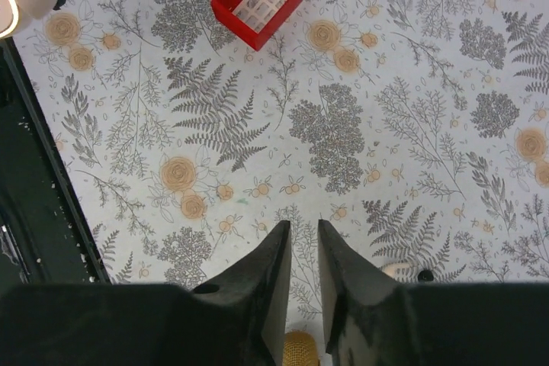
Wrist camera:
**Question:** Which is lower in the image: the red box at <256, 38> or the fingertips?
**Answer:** the fingertips

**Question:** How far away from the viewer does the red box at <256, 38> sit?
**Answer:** 363mm

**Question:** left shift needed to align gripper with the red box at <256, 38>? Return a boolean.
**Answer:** true

